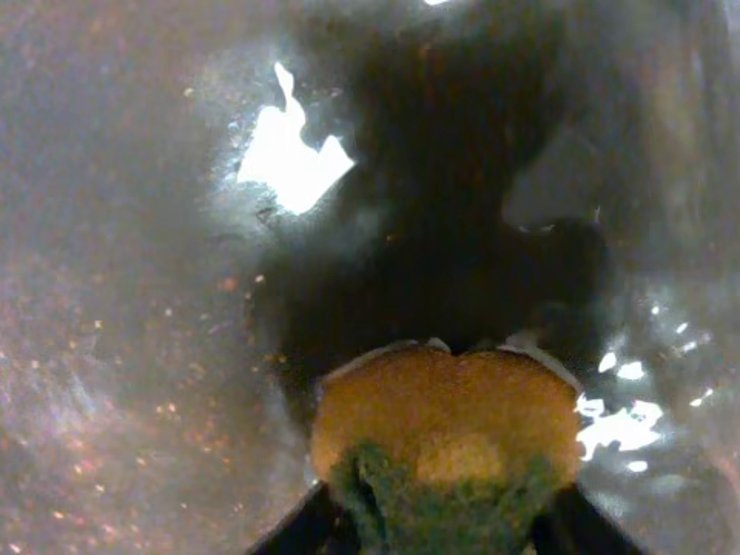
Query: How far does the sponge near (427, 415) sit to either side of the jaws?
Result: 0.003 meters left
